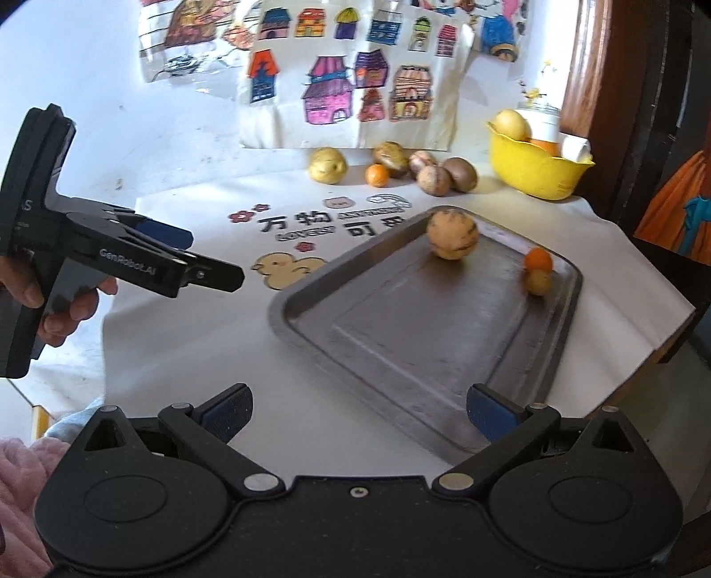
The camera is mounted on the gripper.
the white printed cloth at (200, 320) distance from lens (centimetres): 24.7
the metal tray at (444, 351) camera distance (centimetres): 24.4
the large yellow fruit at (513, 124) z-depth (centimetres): 42.0
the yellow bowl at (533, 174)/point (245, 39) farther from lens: yellow bowl at (533, 174)
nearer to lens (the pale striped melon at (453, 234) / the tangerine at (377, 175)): pale striped melon
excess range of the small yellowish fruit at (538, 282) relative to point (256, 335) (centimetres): 4.6
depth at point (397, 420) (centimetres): 19.2
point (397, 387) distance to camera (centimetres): 21.7
